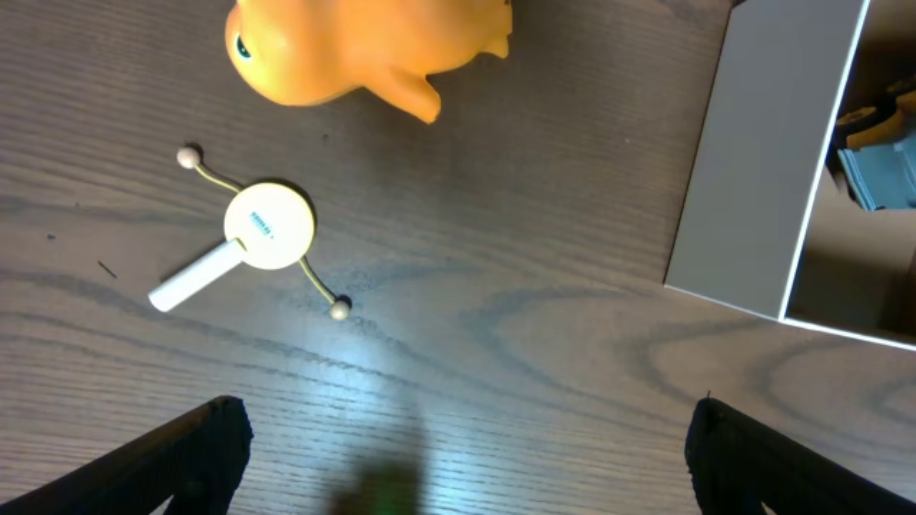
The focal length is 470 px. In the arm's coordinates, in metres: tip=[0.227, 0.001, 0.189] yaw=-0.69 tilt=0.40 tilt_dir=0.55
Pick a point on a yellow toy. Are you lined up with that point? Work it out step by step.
Yellow toy: pixel (317, 49)
Going straight down, the gripper lands at: (417, 285)
Gap right in the picture ≈ -0.050 m
Gap up in the picture ≈ 0.120 m
Picture right, in the arm's axes = (cos(yaw), sin(yaw)) = (cos(-0.69), sin(-0.69)) = (0.771, -0.637)
Picture up, in the arm's axes = (-sin(yaw), cos(yaw)) = (0.637, 0.771)
Move = gap right · picture right + gap up · picture up = -0.050 · (0.771, -0.637) + 0.120 · (0.637, 0.771) = (0.038, 0.124) m
New position = tip + move = (0.227, 0.001) + (0.038, 0.124) = (0.265, 0.125) m
Distance to move = √(0.038² + 0.124²) = 0.130 m
Lined up (within 0.02 m)? 0.130 ≥ 0.02, so no
